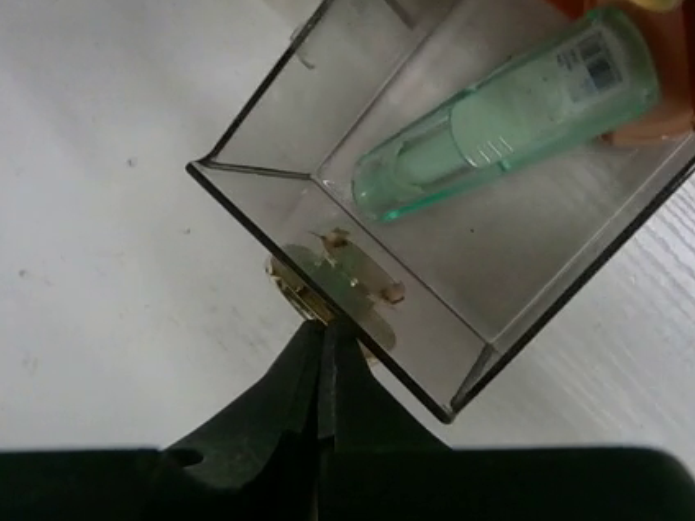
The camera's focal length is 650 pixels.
[request] Tell me the distance from the viewpoint to the green tube at (512,115).
(A) 33.2 cm
(B) 72.0 cm
(C) 15.3 cm
[reply] (C) 15.3 cm
[request] Tell me the distance from the viewpoint to the spot at (490,18).
(A) 18.5 cm
(B) 31.9 cm
[reply] (A) 18.5 cm
[request] Tell me the distance from the viewpoint to the spot at (361,489).
(A) 5.5 cm
(B) 9.5 cm
(C) 3.3 cm
[reply] (C) 3.3 cm
[request] Tell me the distance from the viewpoint to the spot at (361,84).
(A) 73.9 cm
(B) 19.8 cm
(C) 142.9 cm
(D) 38.2 cm
[reply] (B) 19.8 cm
[request] Tell me the distance from the viewpoint to the spot at (390,280).
(A) 17.9 cm
(B) 3.8 cm
(C) 10.7 cm
(D) 6.4 cm
[reply] (A) 17.9 cm
[request] Tell me the distance from the viewpoint to the spot at (376,212).
(A) 62.5 cm
(B) 10.6 cm
(C) 19.2 cm
(D) 34.6 cm
[reply] (C) 19.2 cm
[request] I'd like to know which is nearer the camera: the spot at (15,208) or the spot at (540,104).
(A) the spot at (15,208)
(B) the spot at (540,104)
[reply] (B) the spot at (540,104)
[request] how far apart the green tube at (512,115) and the spot at (540,104)
Report lengths in cm.
[reply] 0.7 cm
